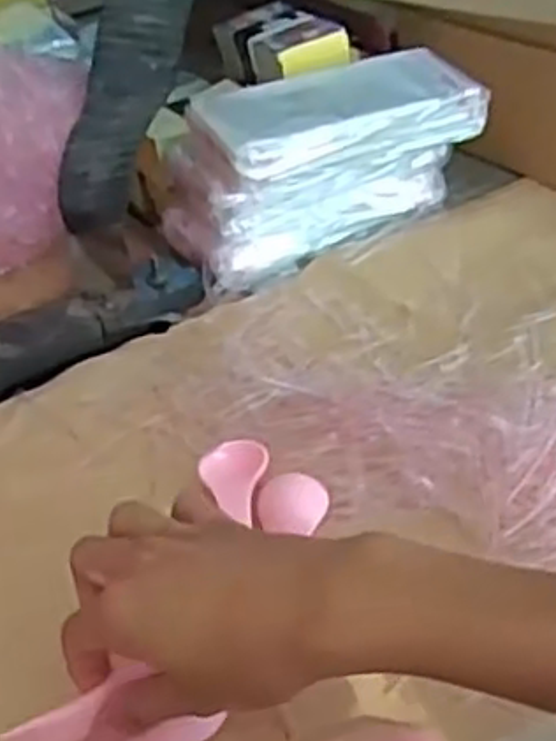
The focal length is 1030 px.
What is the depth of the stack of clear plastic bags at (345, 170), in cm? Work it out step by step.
Endpoints: (161, 228), (482, 85)
Physical size ~ 24.8 cm
Size in the image = sqrt((482 - 161)**2 + (228 - 85)**2) = 351 px
Distance from the camera = focal length * physical size / size in the image = 1030 * 24.8 / 351 = 72.8 cm
